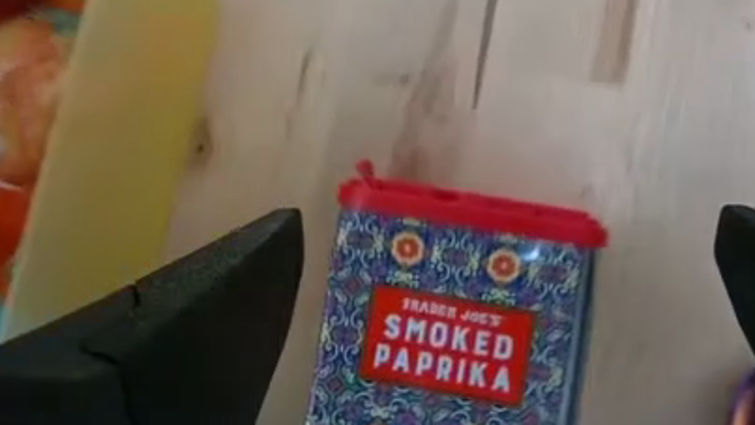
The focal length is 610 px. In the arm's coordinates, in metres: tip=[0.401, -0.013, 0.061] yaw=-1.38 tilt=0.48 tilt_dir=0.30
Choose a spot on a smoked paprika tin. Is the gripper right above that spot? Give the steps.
Smoked paprika tin: at (446, 328)
Going straight down, the gripper lands at: (507, 225)
Error right in the picture ≈ -0.014 m
Error up in the picture ≈ -0.023 m
Picture right, in the arm's axes = (cos(yaw), sin(yaw)) = (cos(-1.38), sin(-1.38)) = (0.190, -0.982)
Picture up, in the arm's axes = (-sin(yaw), cos(yaw)) = (0.982, 0.190)
Move = error right × picture right + error up × picture up = -0.014 × (0.190, -0.982) + (-0.023) × (0.982, 0.190) = (-0.025, 0.009) m
Target = tip + move = (0.401, -0.013) + (-0.025, 0.009) = (0.376, -0.004) m
Length of the move = √((-0.025)² + 0.009²) = 0.027 m
Lined up (within 0.02 m)? 0.027 ≥ 0.02, so no
